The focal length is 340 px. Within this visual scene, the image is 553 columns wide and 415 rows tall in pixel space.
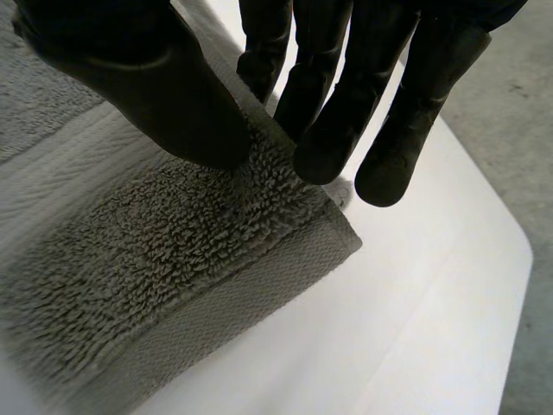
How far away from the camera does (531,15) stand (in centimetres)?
46.1

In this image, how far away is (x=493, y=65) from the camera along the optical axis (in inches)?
20.00

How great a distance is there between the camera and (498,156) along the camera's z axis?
0.55 metres

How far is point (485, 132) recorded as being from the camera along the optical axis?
549 mm

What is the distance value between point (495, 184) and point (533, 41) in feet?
0.71

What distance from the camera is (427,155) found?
0.49m

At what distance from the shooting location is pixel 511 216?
564 millimetres

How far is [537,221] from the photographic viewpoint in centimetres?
55.3

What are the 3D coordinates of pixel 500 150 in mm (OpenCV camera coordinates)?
(367, -88, 545)

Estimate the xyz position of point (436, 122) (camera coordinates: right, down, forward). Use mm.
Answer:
(269, -136, 558)

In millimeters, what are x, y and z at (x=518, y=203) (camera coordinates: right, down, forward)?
(405, -2, 557)

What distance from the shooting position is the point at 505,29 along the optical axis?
483 millimetres

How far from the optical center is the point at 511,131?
0.53 m
